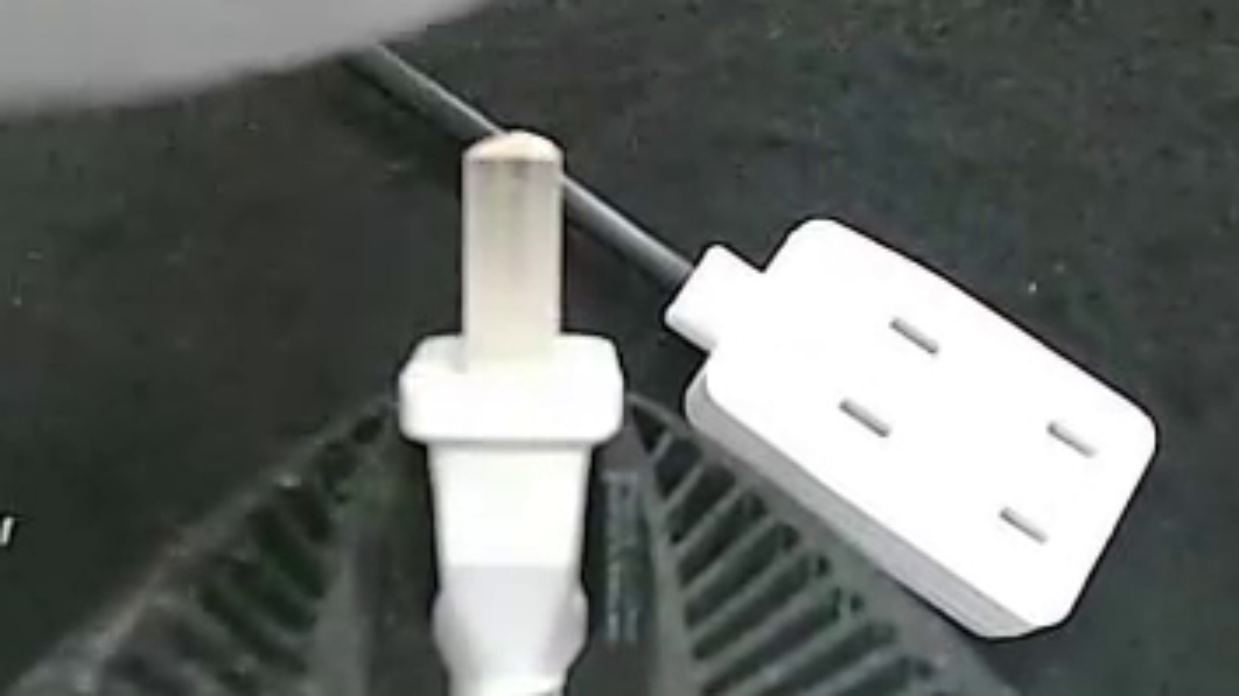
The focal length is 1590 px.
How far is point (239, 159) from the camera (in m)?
0.195
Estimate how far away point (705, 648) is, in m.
0.101
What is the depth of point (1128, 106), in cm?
22.3
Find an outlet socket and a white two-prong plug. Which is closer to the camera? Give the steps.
Outlet socket: at (929, 428), depth ≈ 18.1 cm
White two-prong plug: at (495, 578), depth ≈ 11.8 cm
Compare the depths: 11.8 < 18.1
Closer to the camera: white two-prong plug
